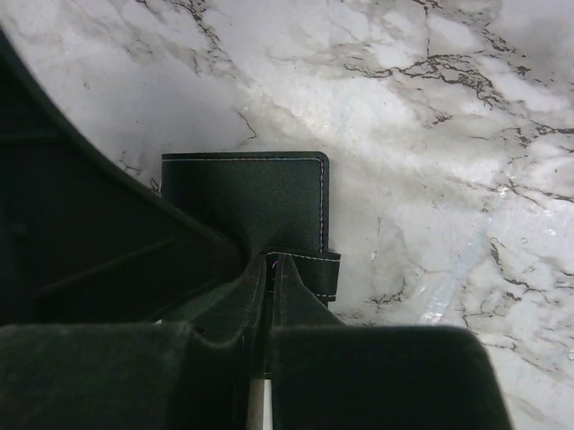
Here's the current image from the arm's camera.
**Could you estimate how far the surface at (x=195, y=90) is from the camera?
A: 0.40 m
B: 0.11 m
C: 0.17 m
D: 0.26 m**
C

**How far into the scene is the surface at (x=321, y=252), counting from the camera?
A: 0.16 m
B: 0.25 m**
A

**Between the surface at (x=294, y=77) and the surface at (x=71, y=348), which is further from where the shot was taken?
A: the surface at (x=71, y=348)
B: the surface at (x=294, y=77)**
B

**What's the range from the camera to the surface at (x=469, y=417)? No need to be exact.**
0.03 m

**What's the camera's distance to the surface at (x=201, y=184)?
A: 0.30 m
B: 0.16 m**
B

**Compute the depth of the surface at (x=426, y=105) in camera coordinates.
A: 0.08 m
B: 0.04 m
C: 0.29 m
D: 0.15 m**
D

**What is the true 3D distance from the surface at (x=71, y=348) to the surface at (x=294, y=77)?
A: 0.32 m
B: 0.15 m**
B

